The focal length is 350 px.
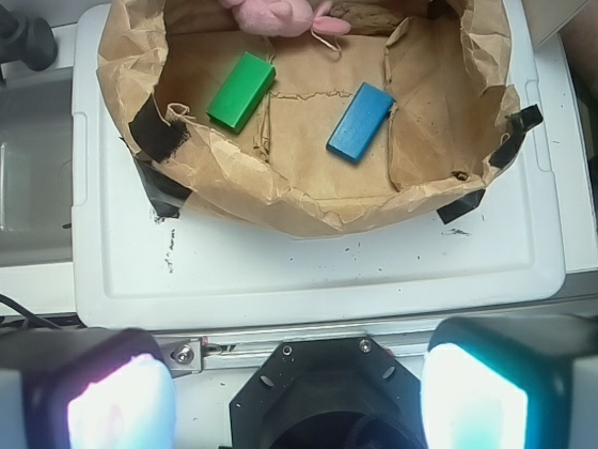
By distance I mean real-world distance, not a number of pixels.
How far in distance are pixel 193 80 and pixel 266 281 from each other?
0.183 m

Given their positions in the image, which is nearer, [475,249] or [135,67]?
[135,67]

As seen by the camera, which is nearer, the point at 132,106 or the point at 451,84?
the point at 132,106

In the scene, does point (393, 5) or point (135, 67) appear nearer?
point (135, 67)

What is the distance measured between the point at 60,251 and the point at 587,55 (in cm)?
64.8

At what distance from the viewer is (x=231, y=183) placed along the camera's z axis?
17.4cm

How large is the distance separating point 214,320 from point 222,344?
0.070ft

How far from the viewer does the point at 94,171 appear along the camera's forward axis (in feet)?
0.966

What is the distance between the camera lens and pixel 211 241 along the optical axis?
0.290 meters

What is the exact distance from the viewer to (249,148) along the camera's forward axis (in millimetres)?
292

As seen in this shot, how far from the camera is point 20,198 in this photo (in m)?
0.310

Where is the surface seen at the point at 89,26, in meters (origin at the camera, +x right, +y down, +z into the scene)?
(-0.196, -0.186, 0.306)

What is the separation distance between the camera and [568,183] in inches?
11.81

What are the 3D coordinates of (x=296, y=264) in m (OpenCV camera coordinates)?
(-0.002, 0.033, 0.289)

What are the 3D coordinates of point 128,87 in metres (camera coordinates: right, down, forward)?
(-0.089, -0.072, 0.179)

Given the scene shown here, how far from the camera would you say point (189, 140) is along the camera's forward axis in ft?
0.577

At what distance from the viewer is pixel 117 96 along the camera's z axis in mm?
179

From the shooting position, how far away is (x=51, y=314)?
11.41 inches

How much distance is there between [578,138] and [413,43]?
0.171m

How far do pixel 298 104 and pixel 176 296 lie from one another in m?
0.191

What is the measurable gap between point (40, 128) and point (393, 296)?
357 millimetres
